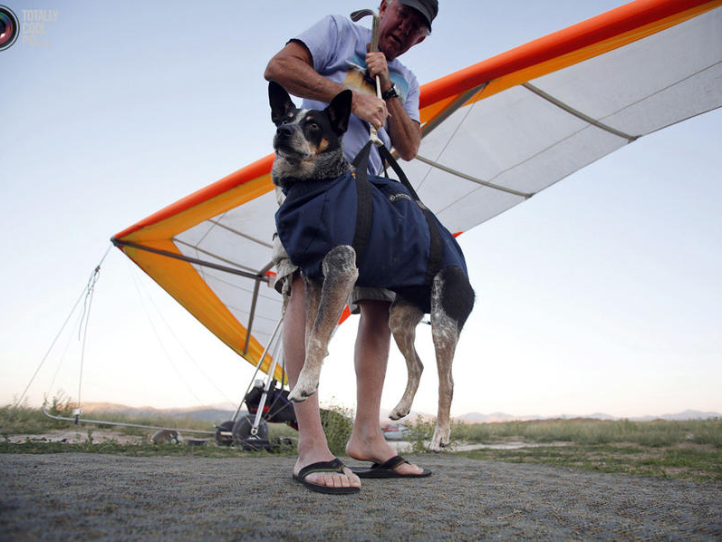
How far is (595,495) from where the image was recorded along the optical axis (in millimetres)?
1742

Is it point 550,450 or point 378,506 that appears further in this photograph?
point 550,450

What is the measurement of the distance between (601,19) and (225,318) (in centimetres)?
670

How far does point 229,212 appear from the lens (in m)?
5.06

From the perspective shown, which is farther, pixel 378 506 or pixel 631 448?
pixel 631 448

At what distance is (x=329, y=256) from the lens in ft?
4.47

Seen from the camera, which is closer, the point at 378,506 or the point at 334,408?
the point at 378,506

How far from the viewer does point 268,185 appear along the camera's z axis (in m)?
4.30

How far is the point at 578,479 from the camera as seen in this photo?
222 centimetres

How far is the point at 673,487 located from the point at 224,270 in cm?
553

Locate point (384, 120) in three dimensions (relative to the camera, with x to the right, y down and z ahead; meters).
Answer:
(0.09, -0.56, 1.62)

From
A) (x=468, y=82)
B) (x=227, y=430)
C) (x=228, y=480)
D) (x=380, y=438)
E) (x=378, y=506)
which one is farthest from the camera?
(x=227, y=430)

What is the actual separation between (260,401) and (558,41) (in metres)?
4.17

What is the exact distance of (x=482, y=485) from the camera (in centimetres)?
191

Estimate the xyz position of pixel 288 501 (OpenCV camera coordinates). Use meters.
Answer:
(-0.21, 0.68, 1.30)

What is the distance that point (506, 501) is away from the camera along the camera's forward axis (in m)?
1.52

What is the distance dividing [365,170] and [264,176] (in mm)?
2769

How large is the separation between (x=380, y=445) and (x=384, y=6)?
2029 millimetres

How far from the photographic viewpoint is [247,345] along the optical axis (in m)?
8.01

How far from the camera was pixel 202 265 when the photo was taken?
609 cm

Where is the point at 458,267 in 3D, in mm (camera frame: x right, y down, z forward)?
(351, -12, 1553)

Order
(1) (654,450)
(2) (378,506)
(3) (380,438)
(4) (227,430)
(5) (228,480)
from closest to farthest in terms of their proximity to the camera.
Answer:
(2) (378,506) < (5) (228,480) < (3) (380,438) < (1) (654,450) < (4) (227,430)

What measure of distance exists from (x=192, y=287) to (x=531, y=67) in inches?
220
